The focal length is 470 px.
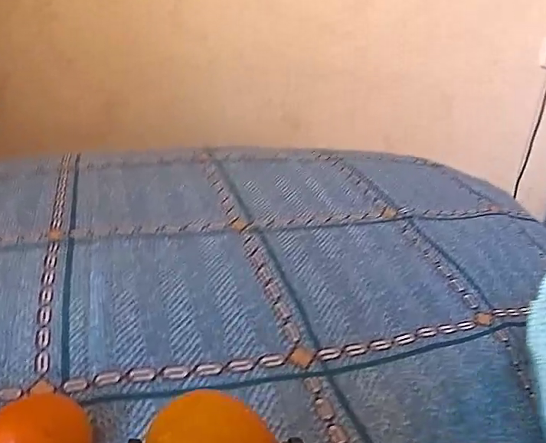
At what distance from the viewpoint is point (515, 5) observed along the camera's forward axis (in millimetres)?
1054

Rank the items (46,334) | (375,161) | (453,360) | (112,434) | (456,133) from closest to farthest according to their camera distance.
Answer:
(112,434)
(46,334)
(453,360)
(375,161)
(456,133)

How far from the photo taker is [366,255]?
0.32 m

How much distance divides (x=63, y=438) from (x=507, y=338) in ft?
0.81

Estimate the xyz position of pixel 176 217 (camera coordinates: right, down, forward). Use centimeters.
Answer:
(-6.8, -0.4, 32.9)

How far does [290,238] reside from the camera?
323 mm

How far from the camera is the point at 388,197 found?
403mm

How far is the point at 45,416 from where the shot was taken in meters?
0.14

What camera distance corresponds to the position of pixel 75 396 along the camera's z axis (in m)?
0.18

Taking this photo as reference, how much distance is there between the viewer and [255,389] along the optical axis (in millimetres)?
204

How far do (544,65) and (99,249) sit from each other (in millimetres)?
1349

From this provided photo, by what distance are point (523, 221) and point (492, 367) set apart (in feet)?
0.77

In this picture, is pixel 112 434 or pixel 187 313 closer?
pixel 112 434

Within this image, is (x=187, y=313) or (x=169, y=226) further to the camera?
(x=169, y=226)

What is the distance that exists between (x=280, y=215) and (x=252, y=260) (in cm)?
7.2

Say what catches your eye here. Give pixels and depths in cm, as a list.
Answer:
- blue checked bedspread [190, 255]: 28.5 cm
- plain wall [259, 18]: 95.0 cm

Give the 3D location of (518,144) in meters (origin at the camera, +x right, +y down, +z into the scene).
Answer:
(0.728, -0.265, 1.262)

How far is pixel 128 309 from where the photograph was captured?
23.2 centimetres
